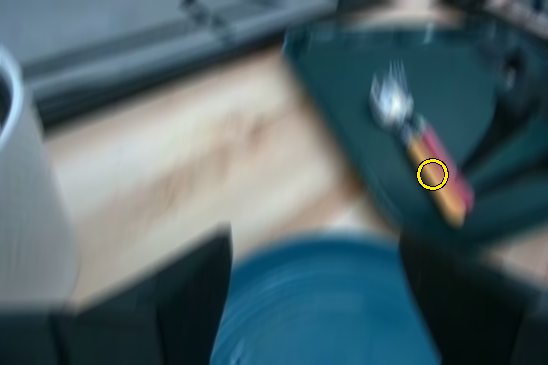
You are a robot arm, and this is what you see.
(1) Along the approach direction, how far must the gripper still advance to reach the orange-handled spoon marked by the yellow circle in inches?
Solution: 8.9 inches forward.
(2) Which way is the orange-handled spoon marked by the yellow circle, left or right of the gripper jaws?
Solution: Right, that's it.
